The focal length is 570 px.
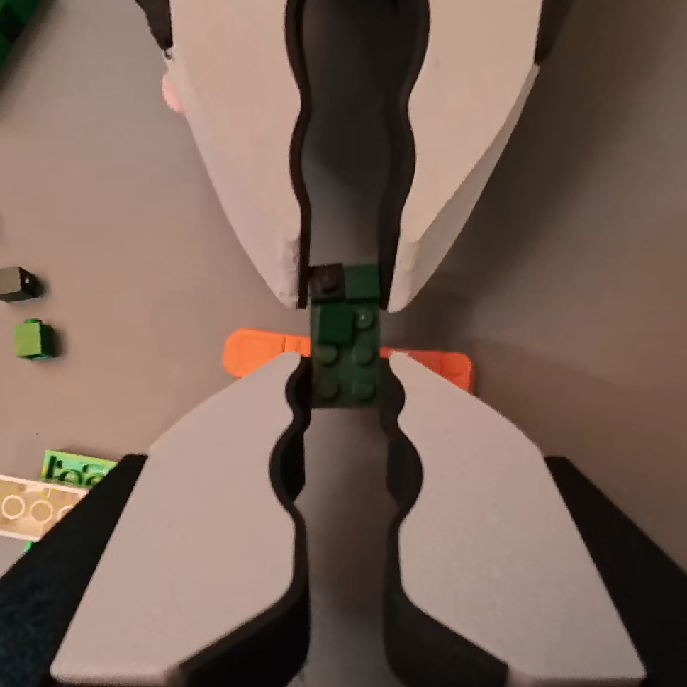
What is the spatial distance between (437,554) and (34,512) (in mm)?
127

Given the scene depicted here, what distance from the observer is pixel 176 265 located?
18.2 centimetres

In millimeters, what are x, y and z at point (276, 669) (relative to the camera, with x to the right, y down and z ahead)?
(-9, 42, 69)

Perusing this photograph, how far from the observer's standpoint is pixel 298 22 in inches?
4.60

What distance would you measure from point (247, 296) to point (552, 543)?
0.412 feet

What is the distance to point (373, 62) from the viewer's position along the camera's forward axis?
193 millimetres

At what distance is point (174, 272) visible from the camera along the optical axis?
0.182 m

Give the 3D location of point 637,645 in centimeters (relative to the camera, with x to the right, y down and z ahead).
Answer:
(3.4, 3.5, 6.3)

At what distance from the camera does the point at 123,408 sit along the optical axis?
174mm

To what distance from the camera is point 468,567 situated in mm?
73

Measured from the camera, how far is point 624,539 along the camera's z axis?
7.7 cm

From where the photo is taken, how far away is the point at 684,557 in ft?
0.518
